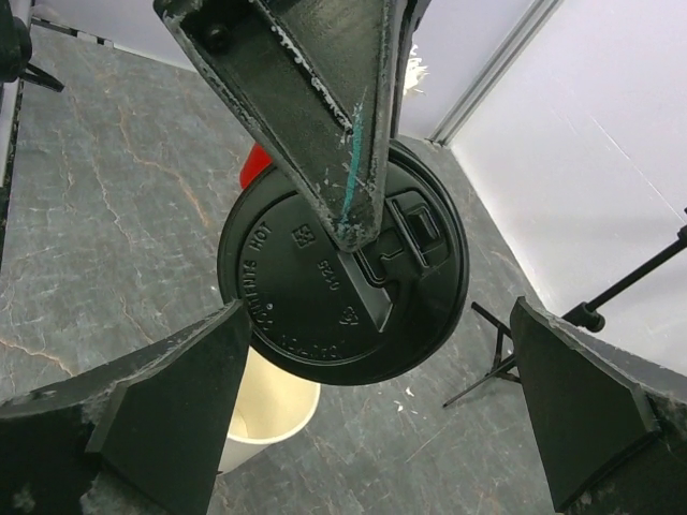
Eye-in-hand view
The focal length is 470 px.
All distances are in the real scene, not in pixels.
Q1. How distant is the spot at (342, 453) from the spot at (434, 47)? Use a full sentence.
A1. The actual distance between the spot at (434, 47) and the spot at (342, 453) is close to 71.7 cm.

Q2. Checking: how far is the spot at (117, 208) from my camera right now? Use a full sentence.
A2. Looking through the camera, the spot at (117, 208) is about 46.4 cm away.

Q3. Camera-wise, the spot at (342, 453) or the spot at (434, 47), which is closer? Use a full sentence.
A3. Of the spot at (342, 453) and the spot at (434, 47), nearest the camera position is the spot at (342, 453).

Q4. distance camera the spot at (636, 366)
Use a full sentence.
A4. In this image, the depth of the spot at (636, 366) is roughly 8.7 cm.

Q5. does the camera sit more than 20 cm from the spot at (22, 337)
True or false?
A5. True

Q6. does the spot at (487, 298) sit further than 50 cm away from the lens
True or false?
A6. True

Q7. Could you tell me how far apart the spot at (503, 133) and the spot at (117, 208) really are? Use a full sentence.
A7. Taking depth into account, the spot at (503, 133) and the spot at (117, 208) are 69.8 cm apart.

